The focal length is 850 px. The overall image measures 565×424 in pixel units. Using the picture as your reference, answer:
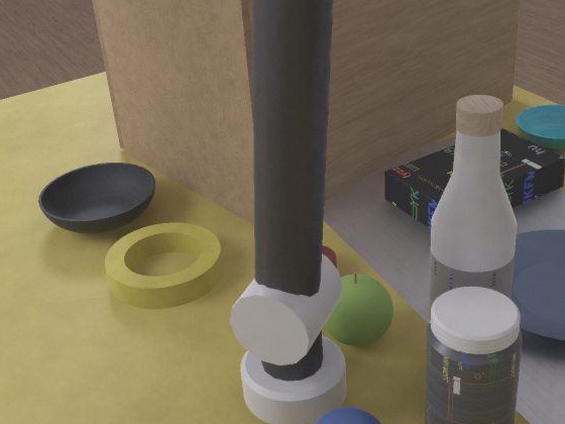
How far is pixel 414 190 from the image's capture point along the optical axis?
2.860 ft

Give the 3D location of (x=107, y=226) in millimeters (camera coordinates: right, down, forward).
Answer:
(-182, 15, 877)

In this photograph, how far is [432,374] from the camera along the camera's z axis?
1.931 ft

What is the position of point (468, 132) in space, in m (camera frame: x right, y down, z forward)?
(0.123, -0.053, 0.571)

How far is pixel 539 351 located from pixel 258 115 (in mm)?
330

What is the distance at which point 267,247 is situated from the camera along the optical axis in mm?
582

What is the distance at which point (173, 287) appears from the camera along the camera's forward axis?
0.78 meters

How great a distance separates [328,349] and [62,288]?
30.0cm

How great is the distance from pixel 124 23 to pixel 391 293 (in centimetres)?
42.5

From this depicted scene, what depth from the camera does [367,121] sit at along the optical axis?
0.94 meters

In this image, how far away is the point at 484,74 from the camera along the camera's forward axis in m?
1.05

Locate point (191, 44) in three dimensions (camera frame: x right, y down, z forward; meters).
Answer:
(-0.092, -0.168, 0.854)

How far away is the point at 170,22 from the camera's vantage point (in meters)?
0.87

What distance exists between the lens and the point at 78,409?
68.0 centimetres

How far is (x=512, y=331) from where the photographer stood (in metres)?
0.56
